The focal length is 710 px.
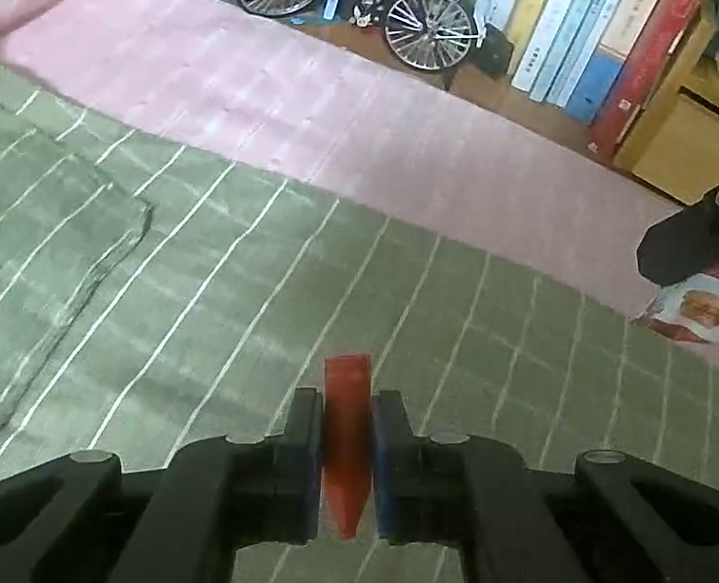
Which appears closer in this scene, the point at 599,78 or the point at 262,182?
the point at 262,182

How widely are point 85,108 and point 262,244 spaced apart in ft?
0.444

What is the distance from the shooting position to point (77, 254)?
1.052 ft

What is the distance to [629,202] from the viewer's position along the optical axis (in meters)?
0.458

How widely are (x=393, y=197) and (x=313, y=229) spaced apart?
5.7 centimetres

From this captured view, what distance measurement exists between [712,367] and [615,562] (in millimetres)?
358

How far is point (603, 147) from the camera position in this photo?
48.6 centimetres

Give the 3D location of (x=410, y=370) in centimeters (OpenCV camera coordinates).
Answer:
(2.4, 3.7, 33.5)

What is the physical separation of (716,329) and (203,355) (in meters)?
0.213

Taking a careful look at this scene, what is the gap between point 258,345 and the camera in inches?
12.68

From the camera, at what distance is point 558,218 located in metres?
0.427

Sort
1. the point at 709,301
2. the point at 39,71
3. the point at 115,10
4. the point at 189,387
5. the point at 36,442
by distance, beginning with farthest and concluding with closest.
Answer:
the point at 115,10 → the point at 39,71 → the point at 189,387 → the point at 36,442 → the point at 709,301

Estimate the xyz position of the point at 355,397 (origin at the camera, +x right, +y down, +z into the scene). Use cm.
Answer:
(-0.1, 2.0, 13.4)

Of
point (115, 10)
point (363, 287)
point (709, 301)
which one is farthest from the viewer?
point (115, 10)

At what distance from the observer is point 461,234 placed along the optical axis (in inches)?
15.62

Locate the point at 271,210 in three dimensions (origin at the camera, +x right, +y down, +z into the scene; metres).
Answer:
(-0.046, -0.042, 0.372)

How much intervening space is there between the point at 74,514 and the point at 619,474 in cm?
6.9

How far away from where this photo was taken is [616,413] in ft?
1.148

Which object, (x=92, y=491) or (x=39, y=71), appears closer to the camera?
(x=92, y=491)

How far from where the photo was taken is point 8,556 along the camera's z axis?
0.066 meters

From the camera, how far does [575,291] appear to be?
393mm

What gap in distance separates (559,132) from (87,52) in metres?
0.334

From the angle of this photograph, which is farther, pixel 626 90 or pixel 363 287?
pixel 626 90
